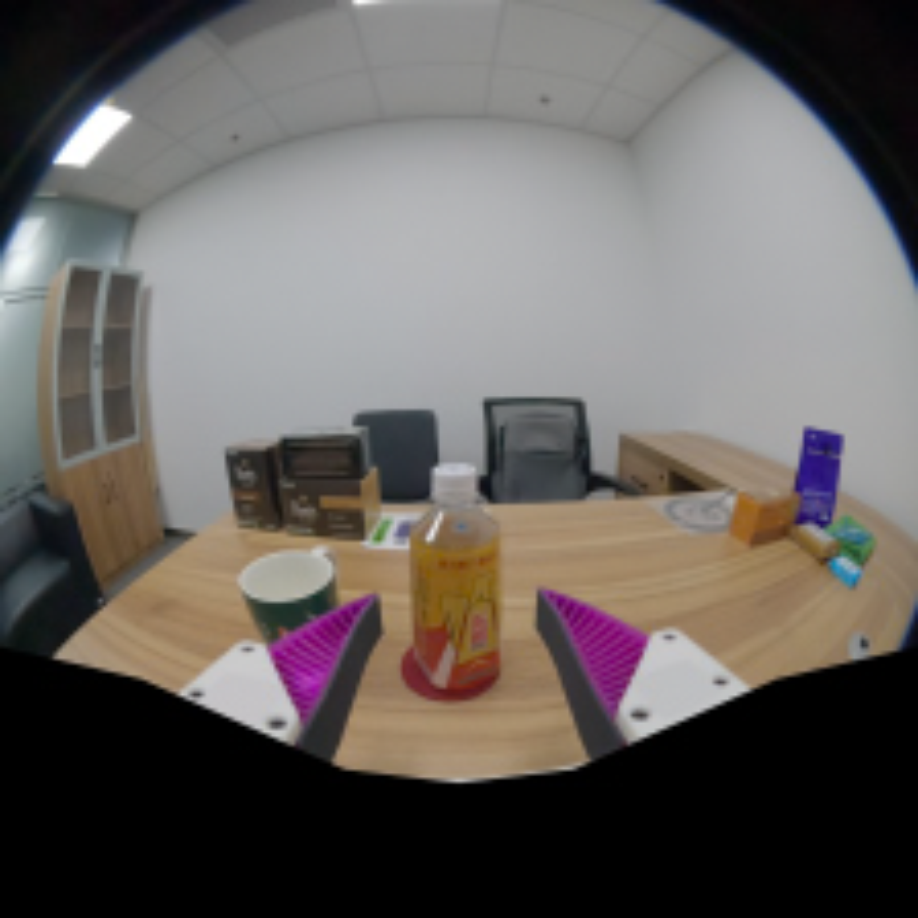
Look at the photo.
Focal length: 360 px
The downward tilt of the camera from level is 14 degrees.
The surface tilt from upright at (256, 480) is 1 degree.
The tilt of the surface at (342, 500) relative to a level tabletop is 90 degrees.
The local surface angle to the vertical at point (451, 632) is 2 degrees.
